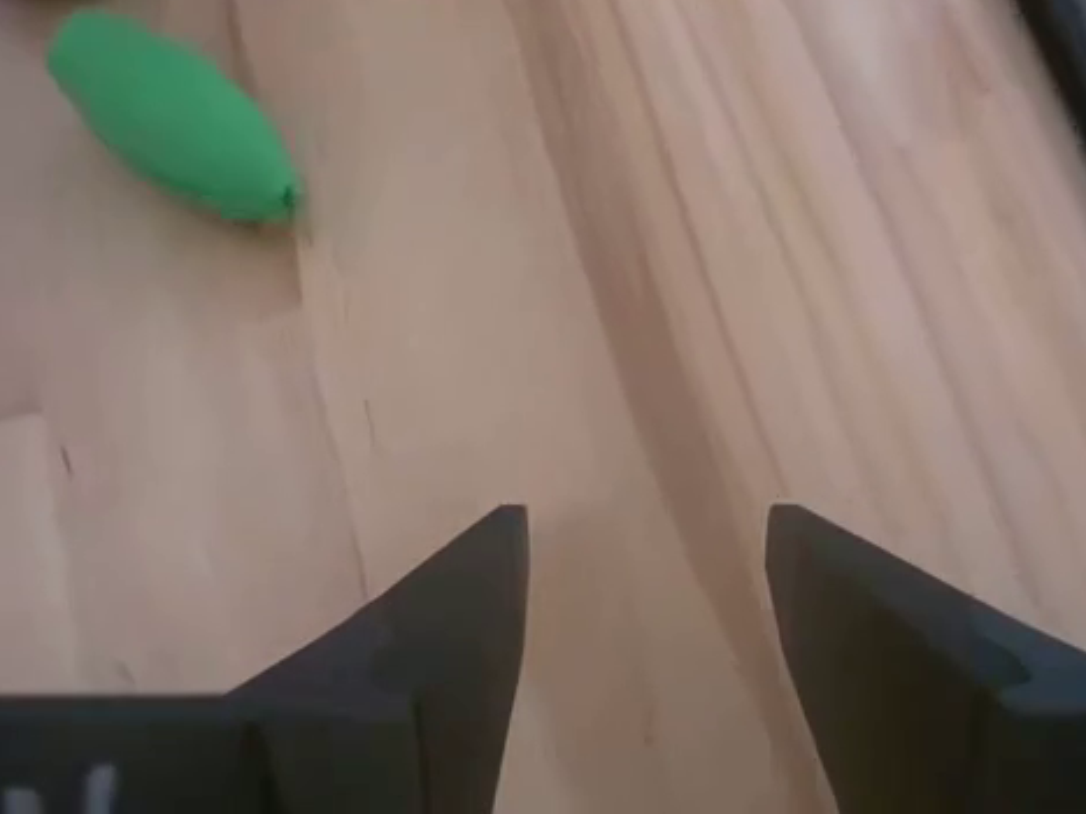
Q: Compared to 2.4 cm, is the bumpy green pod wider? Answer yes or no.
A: yes
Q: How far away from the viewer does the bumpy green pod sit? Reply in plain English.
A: Estimated at 25.7 cm.
